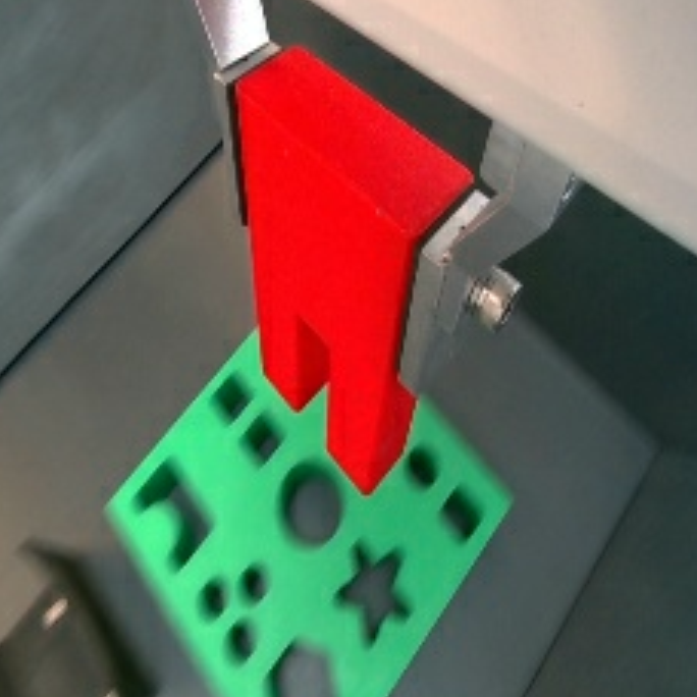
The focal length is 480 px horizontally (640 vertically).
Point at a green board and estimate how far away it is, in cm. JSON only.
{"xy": [298, 597], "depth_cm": 35.8}
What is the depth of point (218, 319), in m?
0.488
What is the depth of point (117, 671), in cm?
35.2
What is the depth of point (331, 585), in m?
0.359
